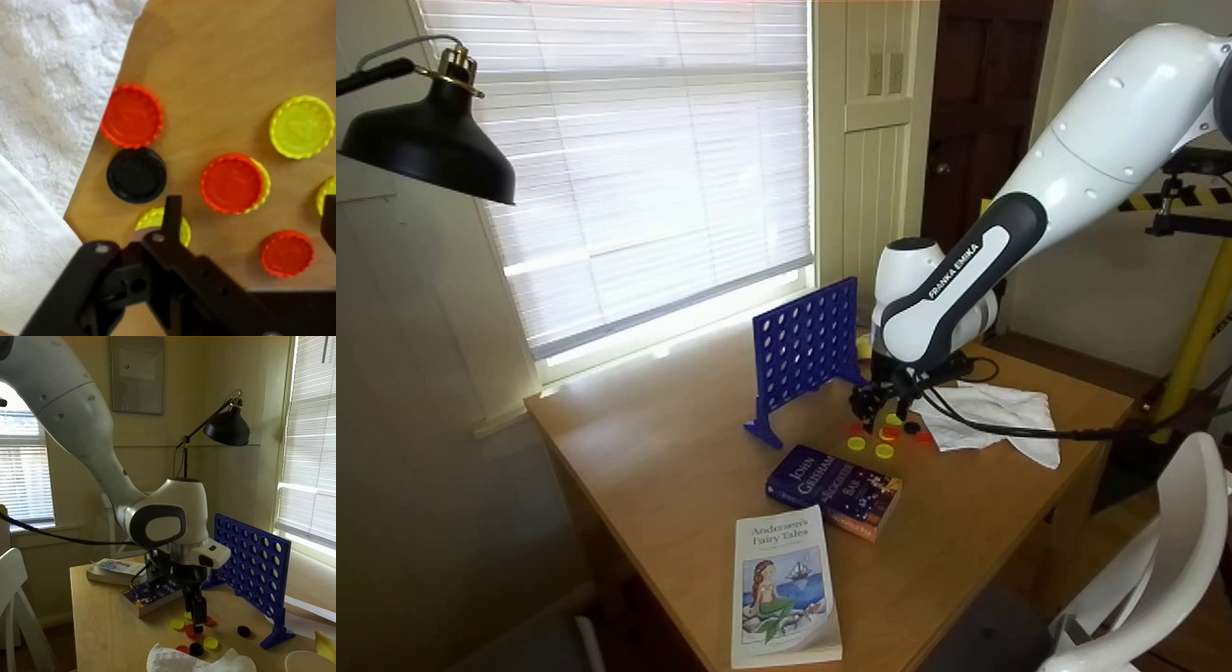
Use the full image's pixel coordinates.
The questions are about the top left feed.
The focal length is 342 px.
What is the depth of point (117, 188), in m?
0.184
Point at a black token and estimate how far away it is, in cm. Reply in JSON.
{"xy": [137, 176], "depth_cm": 18.1}
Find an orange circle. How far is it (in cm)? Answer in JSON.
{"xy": [232, 184], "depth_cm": 18.3}
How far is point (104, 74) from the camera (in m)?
0.146
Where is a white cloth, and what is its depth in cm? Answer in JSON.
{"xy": [7, 116], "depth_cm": 16.4}
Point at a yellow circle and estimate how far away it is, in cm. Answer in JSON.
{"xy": [265, 189], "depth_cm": 17.9}
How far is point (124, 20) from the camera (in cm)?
13.5
